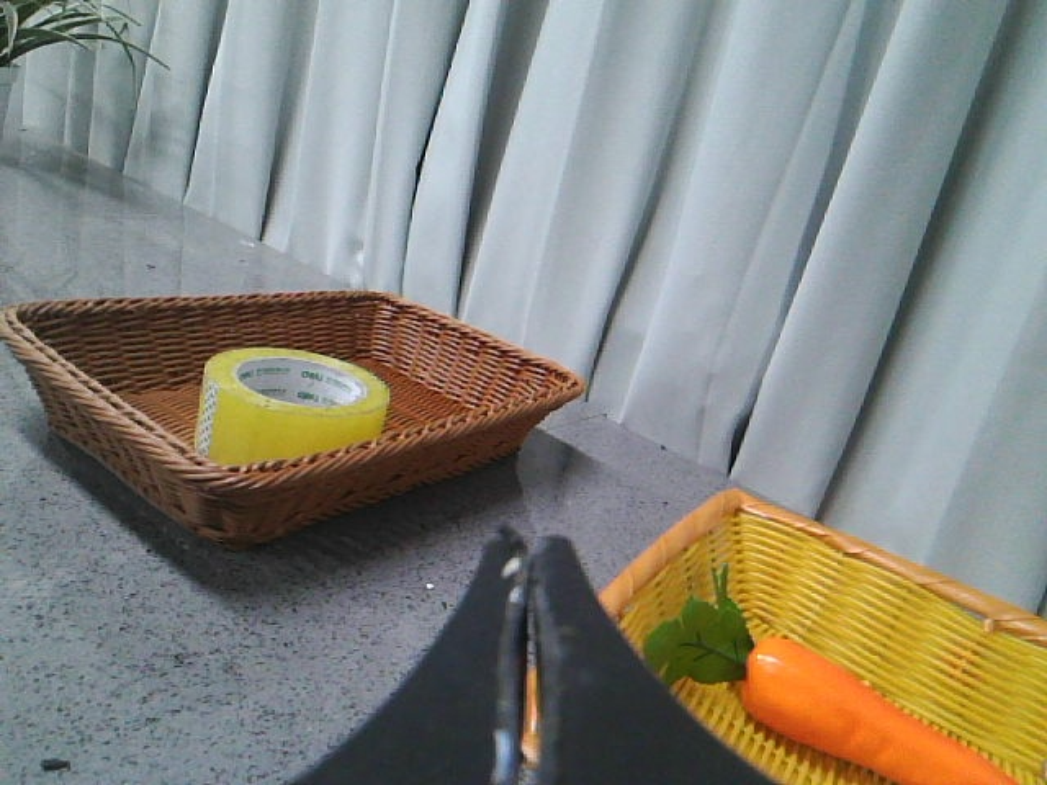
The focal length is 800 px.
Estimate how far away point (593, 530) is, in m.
0.543
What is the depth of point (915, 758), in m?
0.351
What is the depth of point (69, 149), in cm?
130.9
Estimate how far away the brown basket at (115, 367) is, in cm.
49.4
